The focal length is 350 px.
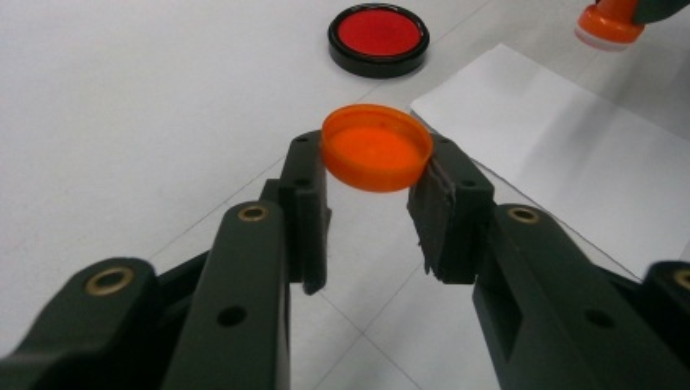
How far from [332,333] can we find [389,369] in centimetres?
2.6

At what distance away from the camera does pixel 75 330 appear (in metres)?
0.050

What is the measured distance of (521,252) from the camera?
6.6cm

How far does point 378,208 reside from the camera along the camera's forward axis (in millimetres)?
178

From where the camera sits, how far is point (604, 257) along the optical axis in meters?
0.164

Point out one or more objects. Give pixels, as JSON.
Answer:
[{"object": "shallow orange cap", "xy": [376, 147]}]

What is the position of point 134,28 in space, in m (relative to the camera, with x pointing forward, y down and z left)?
(0.258, -0.123, 0.155)

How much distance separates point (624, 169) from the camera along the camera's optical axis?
7.59 inches

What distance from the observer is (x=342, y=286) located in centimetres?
15.6

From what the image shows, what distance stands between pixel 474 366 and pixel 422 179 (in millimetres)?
88

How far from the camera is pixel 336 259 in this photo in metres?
0.163

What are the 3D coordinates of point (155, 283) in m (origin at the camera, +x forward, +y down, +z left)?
(0.063, 0.016, 0.034)

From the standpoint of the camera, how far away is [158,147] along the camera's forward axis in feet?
0.645

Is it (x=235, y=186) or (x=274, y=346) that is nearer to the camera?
(x=274, y=346)

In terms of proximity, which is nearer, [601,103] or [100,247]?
[100,247]

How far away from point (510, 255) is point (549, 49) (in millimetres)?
246

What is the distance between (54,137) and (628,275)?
0.304 m
